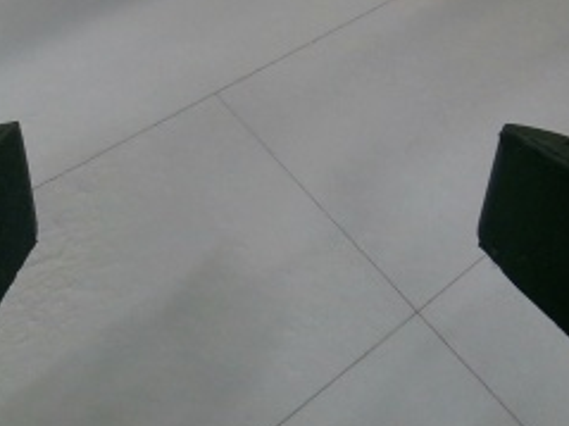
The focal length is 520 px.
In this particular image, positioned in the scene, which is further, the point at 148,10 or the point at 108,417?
the point at 148,10

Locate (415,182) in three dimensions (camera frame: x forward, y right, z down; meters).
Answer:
(0.162, 0.039, -0.010)

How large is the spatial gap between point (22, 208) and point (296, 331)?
7.5 cm

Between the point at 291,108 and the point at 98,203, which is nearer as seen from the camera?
the point at 98,203

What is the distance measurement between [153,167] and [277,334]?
6.2cm

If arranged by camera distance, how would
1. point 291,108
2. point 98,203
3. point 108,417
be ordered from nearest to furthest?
1. point 108,417
2. point 98,203
3. point 291,108

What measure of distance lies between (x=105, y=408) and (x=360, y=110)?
0.386ft

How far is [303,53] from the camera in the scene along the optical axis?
0.18m

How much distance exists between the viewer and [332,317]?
138 millimetres

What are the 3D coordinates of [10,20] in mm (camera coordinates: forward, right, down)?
(177, -101, -71)

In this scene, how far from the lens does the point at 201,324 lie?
0.13m

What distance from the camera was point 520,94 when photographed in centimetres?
18.6

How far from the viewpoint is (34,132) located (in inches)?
6.07

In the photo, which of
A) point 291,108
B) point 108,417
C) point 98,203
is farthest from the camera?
point 291,108

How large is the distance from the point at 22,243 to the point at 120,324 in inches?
1.87

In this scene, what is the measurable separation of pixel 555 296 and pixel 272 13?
14.7 centimetres

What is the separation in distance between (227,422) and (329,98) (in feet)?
0.35

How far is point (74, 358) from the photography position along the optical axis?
124 millimetres

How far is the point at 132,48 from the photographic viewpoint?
17.6cm

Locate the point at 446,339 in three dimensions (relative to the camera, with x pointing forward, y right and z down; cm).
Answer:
(14.0, 4.1, 3.2)

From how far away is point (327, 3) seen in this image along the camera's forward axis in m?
0.20

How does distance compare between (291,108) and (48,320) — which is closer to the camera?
(48,320)

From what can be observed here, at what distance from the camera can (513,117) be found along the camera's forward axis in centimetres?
18.0
